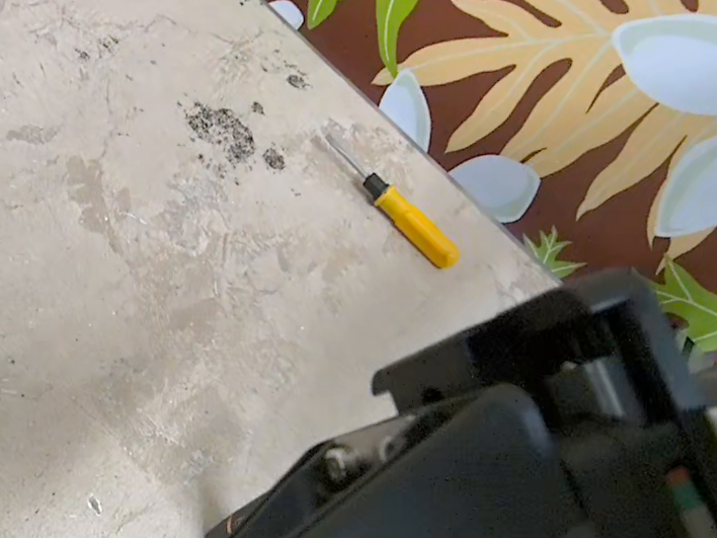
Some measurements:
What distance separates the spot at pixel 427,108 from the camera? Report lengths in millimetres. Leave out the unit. 724
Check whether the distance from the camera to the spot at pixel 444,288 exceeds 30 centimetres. Yes.
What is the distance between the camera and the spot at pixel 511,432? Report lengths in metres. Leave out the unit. 0.111
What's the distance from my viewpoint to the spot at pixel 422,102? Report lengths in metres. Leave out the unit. 0.724
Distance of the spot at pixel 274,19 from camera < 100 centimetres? Yes.
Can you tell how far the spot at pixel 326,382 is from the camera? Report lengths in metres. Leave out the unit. 0.459
